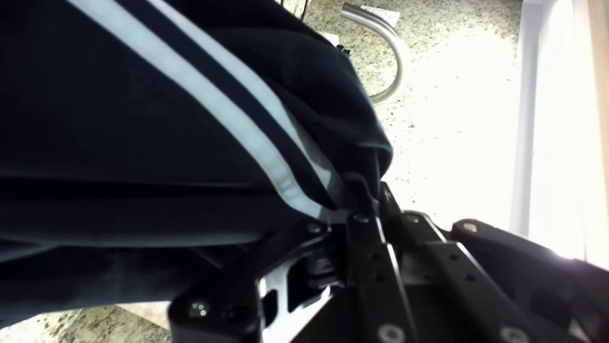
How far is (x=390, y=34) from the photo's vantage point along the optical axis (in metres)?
0.520

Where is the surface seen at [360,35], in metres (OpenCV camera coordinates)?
(0.132, -0.333, 0.852)

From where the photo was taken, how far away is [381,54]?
0.821 meters

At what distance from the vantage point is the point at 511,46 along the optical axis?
0.791 m

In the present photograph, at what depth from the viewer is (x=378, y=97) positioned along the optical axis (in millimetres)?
649

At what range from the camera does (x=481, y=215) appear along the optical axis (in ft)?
2.176

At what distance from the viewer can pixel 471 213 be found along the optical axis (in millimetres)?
665

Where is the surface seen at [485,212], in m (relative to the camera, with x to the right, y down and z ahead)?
(0.340, 0.076, 0.666)

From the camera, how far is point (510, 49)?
78.8 centimetres

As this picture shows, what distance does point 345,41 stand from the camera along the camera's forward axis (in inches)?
33.54

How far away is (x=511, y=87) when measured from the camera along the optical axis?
29.70 inches
